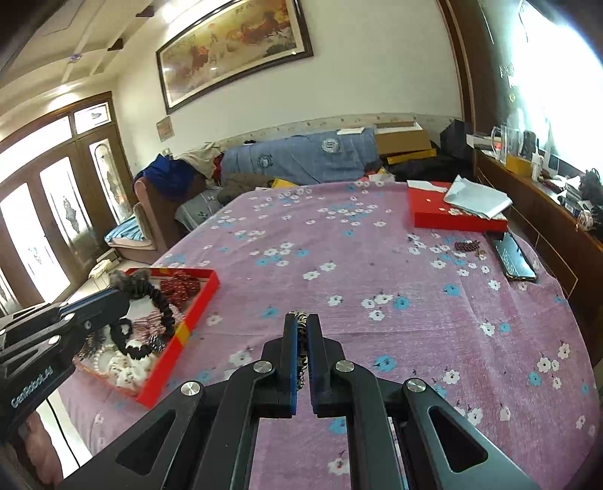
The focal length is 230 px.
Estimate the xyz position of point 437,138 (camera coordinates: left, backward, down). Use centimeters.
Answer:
(-108.5, -137.5, -94.2)

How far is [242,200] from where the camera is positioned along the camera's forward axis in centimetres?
77.3

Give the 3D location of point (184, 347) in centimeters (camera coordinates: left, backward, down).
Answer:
(16.4, -29.1, 12.6)

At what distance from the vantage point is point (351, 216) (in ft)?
1.780

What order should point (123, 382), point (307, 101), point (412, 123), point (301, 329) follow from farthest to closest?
point (307, 101)
point (412, 123)
point (123, 382)
point (301, 329)

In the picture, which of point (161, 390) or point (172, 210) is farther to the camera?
point (172, 210)

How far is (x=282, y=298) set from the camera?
0.349 m

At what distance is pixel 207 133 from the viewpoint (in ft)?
7.072

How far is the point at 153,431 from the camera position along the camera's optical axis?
0.044 m

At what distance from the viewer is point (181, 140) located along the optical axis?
2.320 metres

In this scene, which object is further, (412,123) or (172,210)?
(172,210)

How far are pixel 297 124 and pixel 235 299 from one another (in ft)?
6.239

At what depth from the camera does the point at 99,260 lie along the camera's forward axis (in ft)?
7.507

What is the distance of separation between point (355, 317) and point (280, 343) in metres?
0.216

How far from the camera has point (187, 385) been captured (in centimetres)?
6.4

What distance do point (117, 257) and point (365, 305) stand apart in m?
3.394

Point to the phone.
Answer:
(514, 256)

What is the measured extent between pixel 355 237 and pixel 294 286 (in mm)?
174
